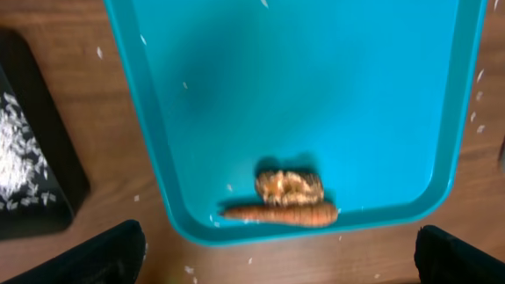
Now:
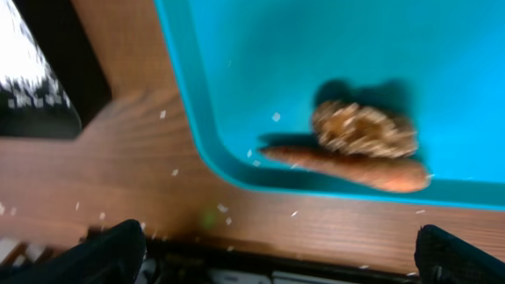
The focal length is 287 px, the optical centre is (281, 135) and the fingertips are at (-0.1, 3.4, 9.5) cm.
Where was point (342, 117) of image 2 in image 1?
[275, 181]
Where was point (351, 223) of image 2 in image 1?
[295, 259]
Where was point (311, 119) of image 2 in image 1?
[254, 185]
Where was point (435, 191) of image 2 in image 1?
[344, 220]
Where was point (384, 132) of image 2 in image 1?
[302, 186]
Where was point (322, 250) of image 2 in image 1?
out of view
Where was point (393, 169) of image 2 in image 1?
[313, 210]
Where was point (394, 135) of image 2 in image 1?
[308, 187]
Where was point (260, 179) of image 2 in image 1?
[220, 236]
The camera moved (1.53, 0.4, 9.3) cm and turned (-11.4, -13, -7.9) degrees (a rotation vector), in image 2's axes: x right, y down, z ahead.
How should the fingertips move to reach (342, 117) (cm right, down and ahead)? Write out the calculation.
Match in image 1: (275, 181)
Lens distortion: small
Corrected for the turn = (275, 181) rotated by (11.4, 13, 7.9) degrees = (338, 127)
Parallax in y = 127 - 117 = 10 px
Pixels from centre = 127 - 135 = -8 px
Depth = (focal length * move down - pixels from centre * move ahead) / parallax = (287 * 0.4 - (-8) * 9.3) / 10 = (114.8 - (-74.4)) / 10 = 189.2 / 10 = 18.9 cm
Right of the camera = (x - centre x) * depth / focal length = (342 - 281) * 18.9 / 287 = 4.0 cm
Down from the camera = (y - centre y) * depth / focal length = (117 - 135) * 18.9 / 287 = -1.2 cm
Offset = (right, down, depth) - fingertips = (4.0, -1.2, 18.9) - (-0.1, 3.4, 9.5) = (4.1, -4.6, 9.4) cm
Is that point where the fingertips would close? no
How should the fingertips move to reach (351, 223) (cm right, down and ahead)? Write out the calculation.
Match in image 1: (295, 259)
Lens distortion: small
Corrected for the turn = (295, 259) rotated by (11.4, 13, 7.9) degrees = (346, 204)
Parallax in y = 204 - 223 = -19 px
Pixels from centre = 204 - 135 = 69 px
Depth = (focal length * move down - pixels from centre * move ahead) / parallax = (287 * 0.4 - 69 * 9.3) / (-19) = (114.8 - 641.7) / (-19) = -526.9 / (-19) = 27.7 cm
Right of the camera: about 6.9 cm
Down from the camera: about 8.6 cm
Offset = (right, down, depth) - fingertips = (6.9, 8.6, 27.7) - (-0.1, 3.4, 9.5) = (7.0, 5.2, 18.2) cm
Is that point where the fingertips would close? no
